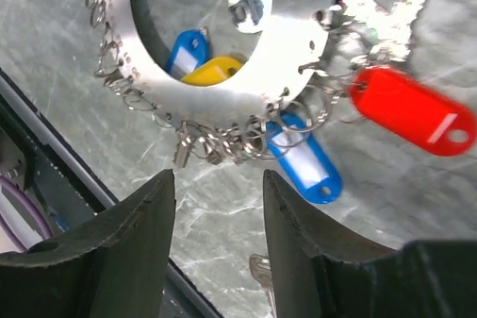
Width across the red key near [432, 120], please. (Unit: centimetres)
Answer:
2.1
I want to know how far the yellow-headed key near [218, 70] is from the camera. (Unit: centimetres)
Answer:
18.3
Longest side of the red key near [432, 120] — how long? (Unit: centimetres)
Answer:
4.8
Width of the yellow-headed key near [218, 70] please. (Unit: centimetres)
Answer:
1.1
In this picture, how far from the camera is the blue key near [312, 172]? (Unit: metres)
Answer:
0.177
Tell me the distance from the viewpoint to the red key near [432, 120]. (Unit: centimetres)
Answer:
13.7
